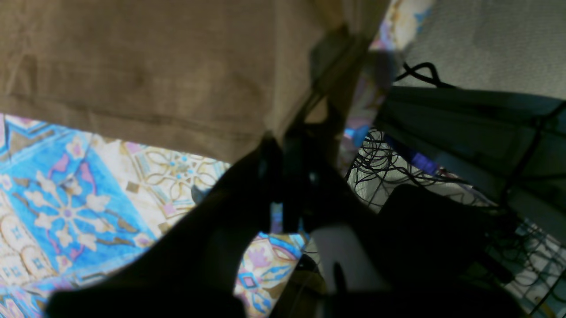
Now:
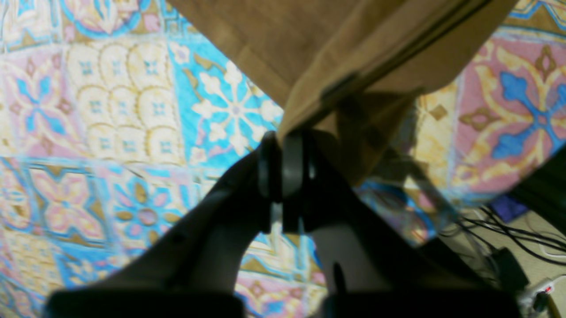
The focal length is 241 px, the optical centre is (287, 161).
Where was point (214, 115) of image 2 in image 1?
[52, 224]
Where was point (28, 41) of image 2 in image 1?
out of view
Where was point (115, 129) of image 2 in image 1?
out of view
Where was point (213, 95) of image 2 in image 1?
[40, 207]
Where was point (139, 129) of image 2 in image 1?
[0, 260]
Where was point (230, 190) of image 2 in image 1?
on the gripper
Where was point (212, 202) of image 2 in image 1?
on the gripper
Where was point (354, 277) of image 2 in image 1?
on the gripper
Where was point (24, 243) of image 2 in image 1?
out of view
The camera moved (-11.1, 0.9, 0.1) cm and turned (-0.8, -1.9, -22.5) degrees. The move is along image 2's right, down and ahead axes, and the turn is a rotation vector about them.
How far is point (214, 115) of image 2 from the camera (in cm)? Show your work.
In image 1: (52, 224)
Lens distortion: small
Corrected for the turn = (52, 224) rotated by (0.8, 1.9, 22.5) degrees = (62, 129)
Parallax in x = 62 - 214 = -152 px
Pixels from centre = 62 - 287 = -225 px
Depth = (focal length × move right - pixels from centre × move ahead) / parallax = (241 × (-11.1) - (-225) × 0.1) / (-152) = (-2675.1 - (-22.5)) / (-152) = -2652.6 / (-152) = 17.5 cm
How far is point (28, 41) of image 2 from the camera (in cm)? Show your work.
In image 1: out of view, so can't triangulate
Depth by eye ≈ 18.3 cm
